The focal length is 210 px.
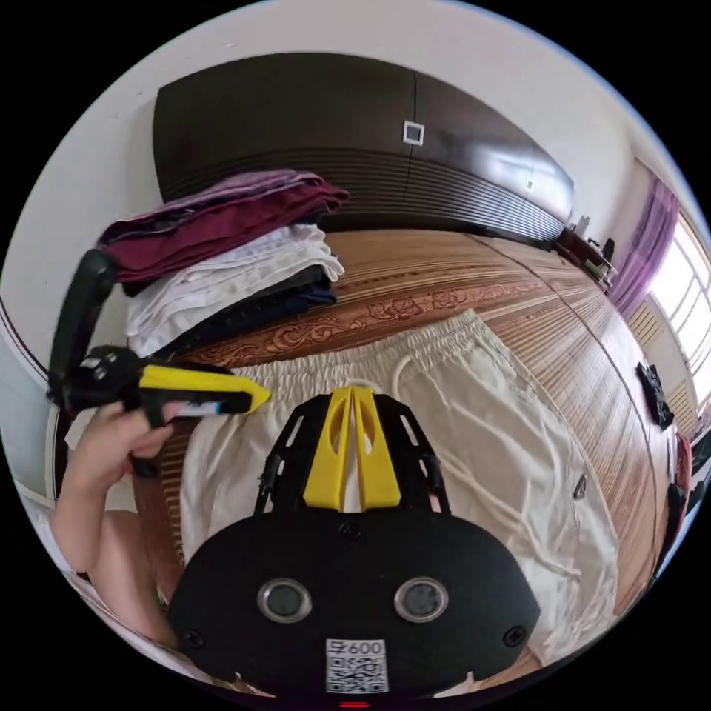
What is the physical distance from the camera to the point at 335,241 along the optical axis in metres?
0.53

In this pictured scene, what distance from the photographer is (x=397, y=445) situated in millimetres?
77

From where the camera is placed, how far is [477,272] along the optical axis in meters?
0.47

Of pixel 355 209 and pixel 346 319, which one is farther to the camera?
pixel 355 209

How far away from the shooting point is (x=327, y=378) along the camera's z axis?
0.25 metres

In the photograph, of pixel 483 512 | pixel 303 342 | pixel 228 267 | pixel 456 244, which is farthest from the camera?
pixel 456 244

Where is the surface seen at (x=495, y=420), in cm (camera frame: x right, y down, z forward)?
(16.7, 6.6, 20.7)

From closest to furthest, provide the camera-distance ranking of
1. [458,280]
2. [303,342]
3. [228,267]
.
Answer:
[228,267] < [303,342] < [458,280]

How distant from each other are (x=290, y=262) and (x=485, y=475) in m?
0.34

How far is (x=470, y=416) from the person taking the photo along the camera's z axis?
8.24 inches

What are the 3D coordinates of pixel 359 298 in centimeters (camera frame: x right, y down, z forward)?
(1.0, -12.0, 37.1)

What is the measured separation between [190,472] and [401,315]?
0.38 meters

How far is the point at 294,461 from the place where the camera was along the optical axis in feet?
0.23

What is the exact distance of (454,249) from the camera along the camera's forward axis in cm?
55.4

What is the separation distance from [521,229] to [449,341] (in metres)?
1.16

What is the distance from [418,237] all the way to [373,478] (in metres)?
0.72

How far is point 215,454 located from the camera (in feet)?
0.60

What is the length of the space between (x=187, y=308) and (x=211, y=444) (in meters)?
0.16

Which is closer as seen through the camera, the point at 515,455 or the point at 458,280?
the point at 515,455

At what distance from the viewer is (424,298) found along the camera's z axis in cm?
38.1

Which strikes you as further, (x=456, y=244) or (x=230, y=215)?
(x=456, y=244)

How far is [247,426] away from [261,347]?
0.14 metres

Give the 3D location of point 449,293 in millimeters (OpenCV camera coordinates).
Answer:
(199, -148, 396)
